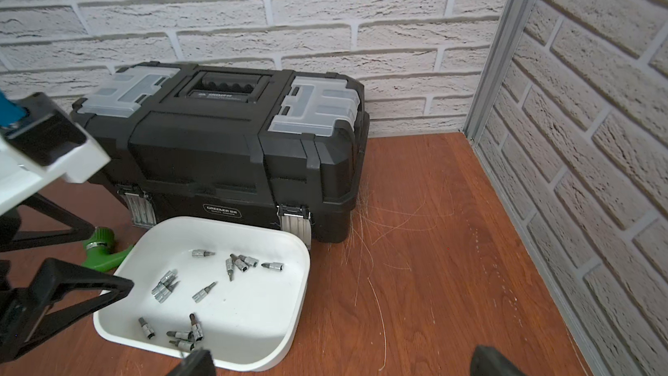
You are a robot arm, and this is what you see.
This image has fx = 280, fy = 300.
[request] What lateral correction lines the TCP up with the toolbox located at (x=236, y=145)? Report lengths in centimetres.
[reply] left by 13.3 centimetres
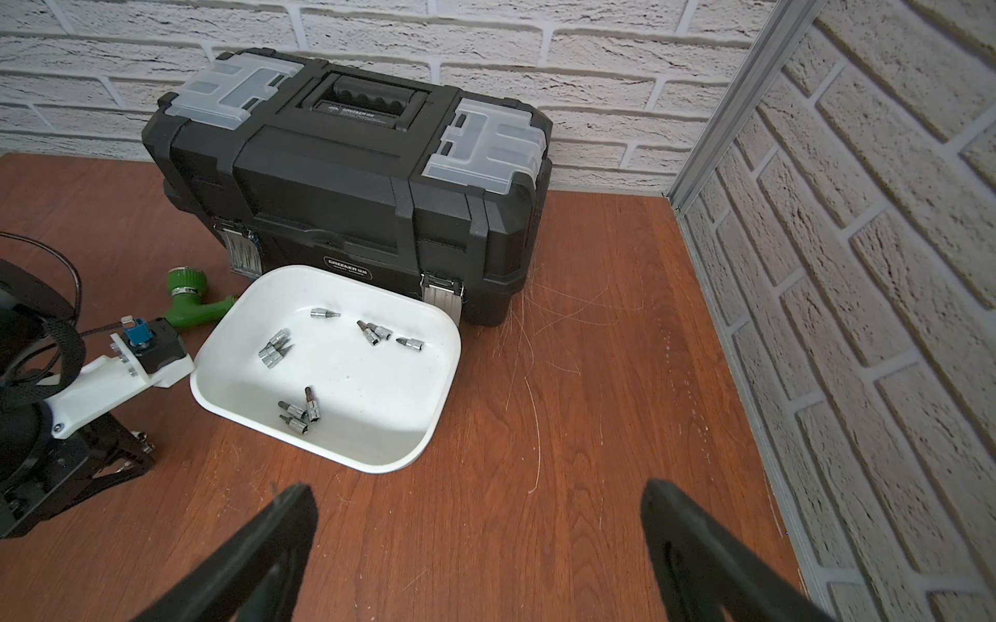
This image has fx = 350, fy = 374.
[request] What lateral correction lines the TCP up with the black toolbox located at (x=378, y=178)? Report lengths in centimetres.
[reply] left by 9.5 centimetres
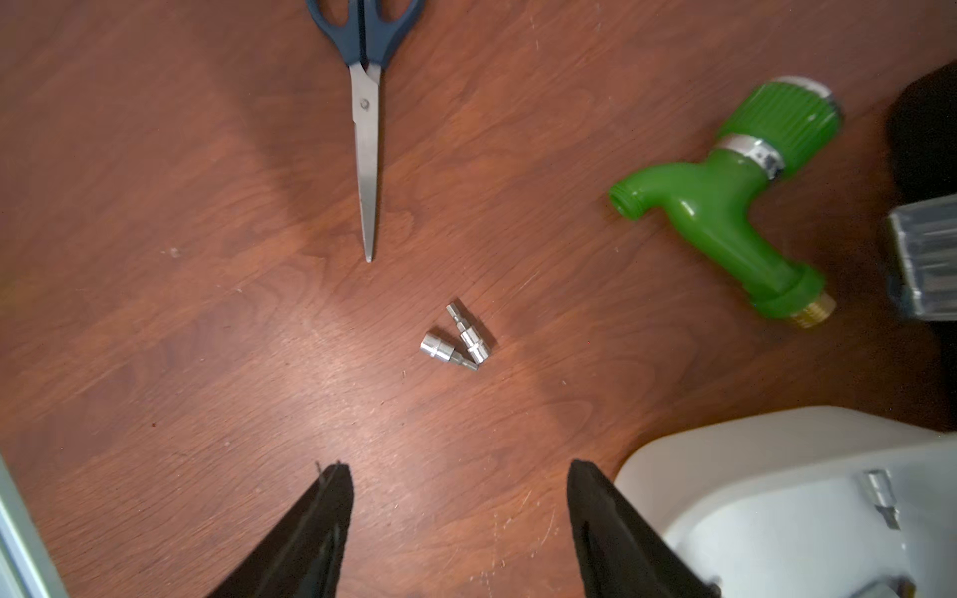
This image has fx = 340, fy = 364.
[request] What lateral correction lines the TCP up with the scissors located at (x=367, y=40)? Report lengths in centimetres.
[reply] left by 5.2 centimetres
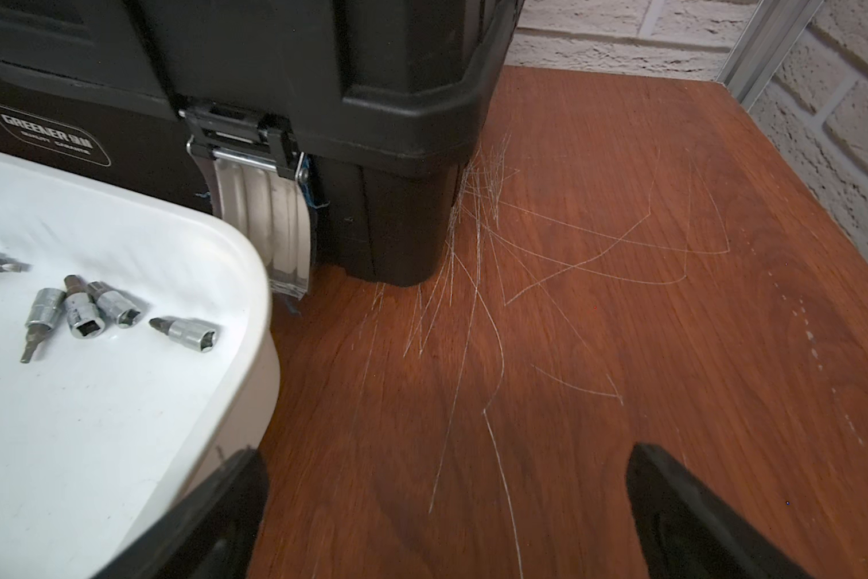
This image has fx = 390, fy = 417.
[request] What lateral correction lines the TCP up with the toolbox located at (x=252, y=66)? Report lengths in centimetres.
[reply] left by 6.4 centimetres
